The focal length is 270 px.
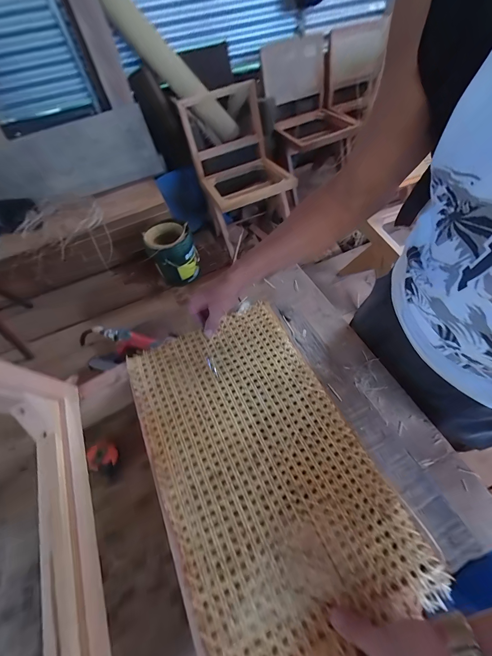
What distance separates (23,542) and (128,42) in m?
2.14

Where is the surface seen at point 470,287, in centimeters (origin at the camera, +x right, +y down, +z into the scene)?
(21.0, -3.8, 25.2)

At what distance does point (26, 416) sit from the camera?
401 millimetres

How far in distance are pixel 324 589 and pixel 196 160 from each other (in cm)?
199.4

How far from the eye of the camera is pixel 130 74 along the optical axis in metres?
1.57

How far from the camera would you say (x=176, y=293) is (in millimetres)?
1692

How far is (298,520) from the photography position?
1.199 feet

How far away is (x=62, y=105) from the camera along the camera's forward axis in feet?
4.66

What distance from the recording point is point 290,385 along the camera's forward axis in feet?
1.53

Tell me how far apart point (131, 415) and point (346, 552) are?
45.1cm

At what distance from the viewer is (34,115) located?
137.3cm

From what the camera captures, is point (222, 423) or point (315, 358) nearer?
point (222, 423)

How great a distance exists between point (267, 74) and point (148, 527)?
2.68 meters

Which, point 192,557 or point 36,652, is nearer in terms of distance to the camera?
point 192,557

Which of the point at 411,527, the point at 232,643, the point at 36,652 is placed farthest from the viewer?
the point at 36,652

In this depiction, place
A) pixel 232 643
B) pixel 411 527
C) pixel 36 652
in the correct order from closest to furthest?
pixel 232 643 → pixel 411 527 → pixel 36 652

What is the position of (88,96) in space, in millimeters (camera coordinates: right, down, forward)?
(-877, -1294, 1499)

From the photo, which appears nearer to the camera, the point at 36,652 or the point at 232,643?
the point at 232,643

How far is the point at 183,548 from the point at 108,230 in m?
1.66

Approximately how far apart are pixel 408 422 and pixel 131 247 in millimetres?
1758

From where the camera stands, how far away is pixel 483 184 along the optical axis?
203mm

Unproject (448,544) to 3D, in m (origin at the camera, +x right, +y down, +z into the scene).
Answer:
(0.280, 0.300, 0.372)

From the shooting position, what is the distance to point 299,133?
6.943 ft
